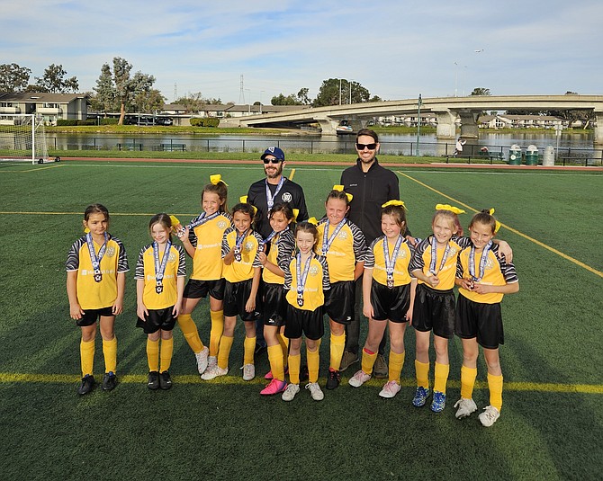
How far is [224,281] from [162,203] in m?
9.64

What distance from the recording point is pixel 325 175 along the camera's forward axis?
68.4 ft

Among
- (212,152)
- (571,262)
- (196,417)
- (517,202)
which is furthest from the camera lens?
(212,152)

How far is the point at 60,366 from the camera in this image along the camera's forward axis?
14.2ft

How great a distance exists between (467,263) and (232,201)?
34.6ft

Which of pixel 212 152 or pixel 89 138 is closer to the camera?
pixel 212 152

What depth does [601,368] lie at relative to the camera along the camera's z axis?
4.47 metres

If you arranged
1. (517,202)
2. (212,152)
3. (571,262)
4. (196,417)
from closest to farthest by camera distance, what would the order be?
(196,417), (571,262), (517,202), (212,152)

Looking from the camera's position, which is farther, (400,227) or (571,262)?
(571,262)

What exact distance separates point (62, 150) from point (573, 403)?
3421cm

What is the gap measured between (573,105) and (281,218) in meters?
63.7

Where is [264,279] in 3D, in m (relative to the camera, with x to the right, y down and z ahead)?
(-0.31, 0.32, 4.08)

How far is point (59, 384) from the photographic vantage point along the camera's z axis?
405 cm

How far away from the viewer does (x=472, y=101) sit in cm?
6209

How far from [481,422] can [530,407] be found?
1.72 ft

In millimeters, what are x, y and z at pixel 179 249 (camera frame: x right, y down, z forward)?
(-1010, 75, 4066)

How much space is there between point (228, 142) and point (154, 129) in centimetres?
2706

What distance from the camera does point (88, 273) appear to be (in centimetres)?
388

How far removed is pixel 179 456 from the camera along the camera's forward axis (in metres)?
3.17

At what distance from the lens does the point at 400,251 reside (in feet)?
12.6

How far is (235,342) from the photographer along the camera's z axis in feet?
16.4

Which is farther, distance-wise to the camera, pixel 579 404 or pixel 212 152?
pixel 212 152

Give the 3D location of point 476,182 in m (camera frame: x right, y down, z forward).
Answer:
(7.01, -2.34, 19.66)
